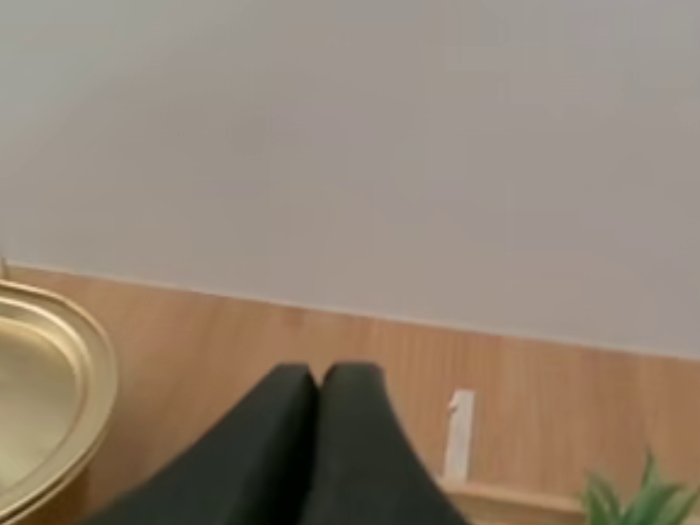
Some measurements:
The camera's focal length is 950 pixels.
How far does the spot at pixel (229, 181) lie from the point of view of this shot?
Approx. 57.5 cm.
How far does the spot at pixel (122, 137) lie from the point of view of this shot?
Approx. 57.3 cm.
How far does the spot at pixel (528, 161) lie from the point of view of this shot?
Approx. 53.0 cm.
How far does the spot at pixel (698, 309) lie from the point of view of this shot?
Approx. 56.4 cm.
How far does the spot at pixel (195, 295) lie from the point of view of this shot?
Approx. 62.5 cm.
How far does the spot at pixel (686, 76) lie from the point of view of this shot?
Approx. 48.3 cm.
